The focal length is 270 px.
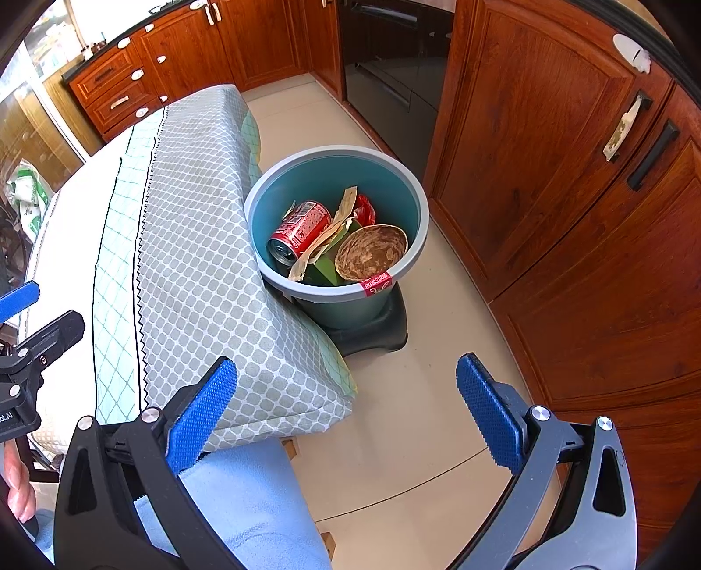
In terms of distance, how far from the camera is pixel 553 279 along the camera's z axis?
1.176ft

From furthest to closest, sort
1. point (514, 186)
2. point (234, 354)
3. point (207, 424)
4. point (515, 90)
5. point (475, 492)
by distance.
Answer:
point (475, 492), point (514, 186), point (515, 90), point (234, 354), point (207, 424)

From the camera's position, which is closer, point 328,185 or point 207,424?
point 207,424

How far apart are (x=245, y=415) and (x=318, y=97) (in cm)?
137.4

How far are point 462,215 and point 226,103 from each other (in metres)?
0.559

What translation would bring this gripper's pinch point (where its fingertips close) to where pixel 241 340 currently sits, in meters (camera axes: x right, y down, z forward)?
(-0.084, 0.009, 0.069)

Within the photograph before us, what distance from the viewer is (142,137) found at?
0.352m

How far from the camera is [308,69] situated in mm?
1113

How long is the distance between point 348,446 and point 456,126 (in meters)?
0.741

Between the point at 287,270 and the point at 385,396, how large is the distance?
0.412 m

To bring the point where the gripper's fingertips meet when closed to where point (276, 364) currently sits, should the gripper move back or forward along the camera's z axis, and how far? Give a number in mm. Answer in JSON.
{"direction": "forward", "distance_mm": 65}

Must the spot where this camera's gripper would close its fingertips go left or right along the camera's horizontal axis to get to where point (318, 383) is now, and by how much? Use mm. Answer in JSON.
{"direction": "left", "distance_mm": 24}

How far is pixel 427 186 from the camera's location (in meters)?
0.650

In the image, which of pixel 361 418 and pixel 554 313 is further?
pixel 361 418

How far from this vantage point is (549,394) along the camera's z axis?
0.447 metres

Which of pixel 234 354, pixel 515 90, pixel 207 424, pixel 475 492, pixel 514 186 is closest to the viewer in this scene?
pixel 207 424

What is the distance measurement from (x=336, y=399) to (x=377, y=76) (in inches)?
31.81

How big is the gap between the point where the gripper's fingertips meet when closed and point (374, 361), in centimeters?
53.6

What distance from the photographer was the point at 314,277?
0.341 metres

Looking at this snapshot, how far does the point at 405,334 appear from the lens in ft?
1.975

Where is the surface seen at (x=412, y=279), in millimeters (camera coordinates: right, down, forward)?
(177, -10, 712)

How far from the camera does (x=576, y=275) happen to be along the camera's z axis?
30.2cm

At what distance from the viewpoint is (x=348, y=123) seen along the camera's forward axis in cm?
100.2

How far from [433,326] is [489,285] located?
0.178m

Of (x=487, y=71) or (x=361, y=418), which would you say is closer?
(x=487, y=71)

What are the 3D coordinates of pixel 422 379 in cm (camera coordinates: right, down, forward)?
(18.4, 23.6, 61.3)

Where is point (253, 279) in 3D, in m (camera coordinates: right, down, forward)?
(-0.079, -0.003, 0.217)
